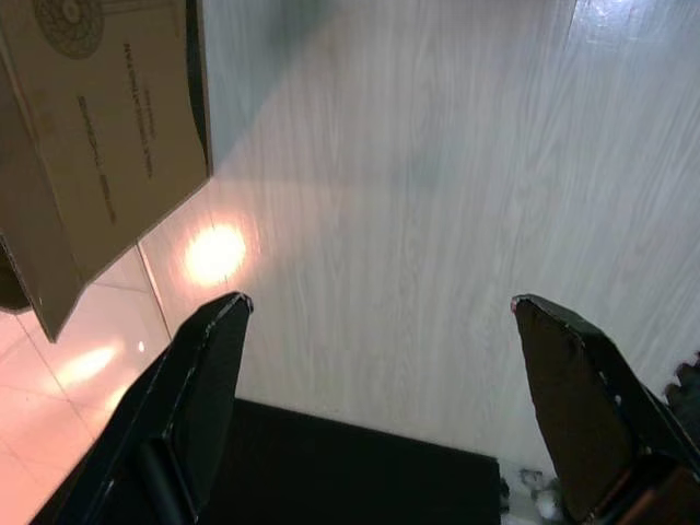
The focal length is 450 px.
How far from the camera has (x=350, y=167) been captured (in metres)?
0.70

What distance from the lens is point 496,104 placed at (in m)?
0.60

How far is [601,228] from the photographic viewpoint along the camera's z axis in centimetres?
67.5

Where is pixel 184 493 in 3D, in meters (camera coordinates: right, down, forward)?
(-0.027, 0.038, 0.070)

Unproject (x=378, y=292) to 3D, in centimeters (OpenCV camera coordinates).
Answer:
(4.6, 6.1, 82.8)

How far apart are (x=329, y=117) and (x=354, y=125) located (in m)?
0.04

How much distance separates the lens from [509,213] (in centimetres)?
69.3

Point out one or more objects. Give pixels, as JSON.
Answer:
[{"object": "cardboard box", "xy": [93, 131]}]

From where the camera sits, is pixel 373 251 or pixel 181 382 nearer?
pixel 181 382

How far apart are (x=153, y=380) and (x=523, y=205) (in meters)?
0.68

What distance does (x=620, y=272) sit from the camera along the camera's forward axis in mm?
710

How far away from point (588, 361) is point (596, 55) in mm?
593

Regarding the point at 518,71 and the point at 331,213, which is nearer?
the point at 518,71

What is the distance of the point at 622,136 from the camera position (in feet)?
1.94

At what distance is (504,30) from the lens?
21.59 inches

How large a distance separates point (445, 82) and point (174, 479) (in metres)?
0.62

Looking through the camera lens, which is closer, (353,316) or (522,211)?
(522,211)

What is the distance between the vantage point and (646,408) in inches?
2.77
